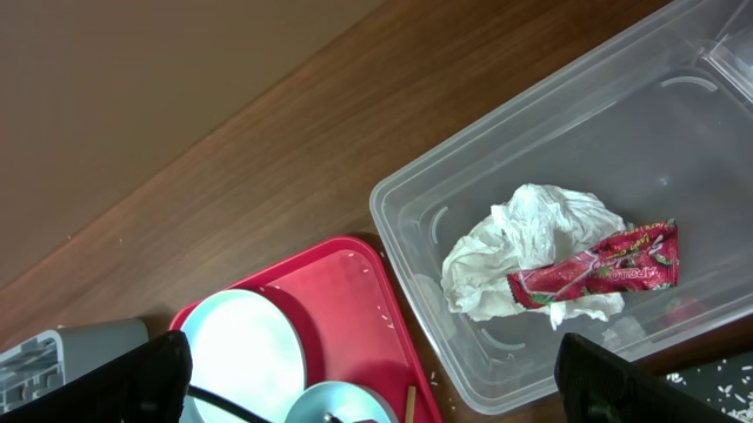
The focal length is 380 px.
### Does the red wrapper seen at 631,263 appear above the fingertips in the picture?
yes

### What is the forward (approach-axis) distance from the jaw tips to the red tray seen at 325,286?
10.8 in

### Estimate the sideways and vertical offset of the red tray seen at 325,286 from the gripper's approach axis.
2.1 in to the left and 7.0 in down

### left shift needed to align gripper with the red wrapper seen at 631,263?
no

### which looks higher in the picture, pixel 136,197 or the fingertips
pixel 136,197

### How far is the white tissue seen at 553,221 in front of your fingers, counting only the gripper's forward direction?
8.5 in

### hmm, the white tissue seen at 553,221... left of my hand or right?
right

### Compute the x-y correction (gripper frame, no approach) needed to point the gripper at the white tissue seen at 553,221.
5.9 in to the right and 2.8 in down

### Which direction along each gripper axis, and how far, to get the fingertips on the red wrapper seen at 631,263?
7.8 in to the right, 3.5 in down and 7.1 in forward

